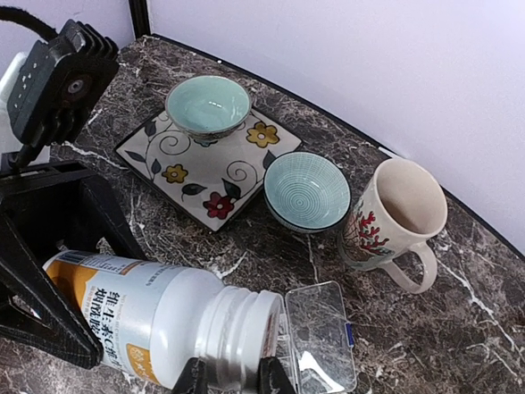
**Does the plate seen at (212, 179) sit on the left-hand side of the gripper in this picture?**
Yes

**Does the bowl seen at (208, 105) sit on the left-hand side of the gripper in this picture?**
Yes

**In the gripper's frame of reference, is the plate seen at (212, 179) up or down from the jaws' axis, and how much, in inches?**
Down: 1.9 in

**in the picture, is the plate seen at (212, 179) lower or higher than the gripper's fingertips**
Higher

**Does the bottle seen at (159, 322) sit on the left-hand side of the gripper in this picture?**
Yes

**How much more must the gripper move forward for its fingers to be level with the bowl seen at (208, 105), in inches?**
15.8 in

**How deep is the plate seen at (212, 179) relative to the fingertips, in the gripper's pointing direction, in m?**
0.338 m

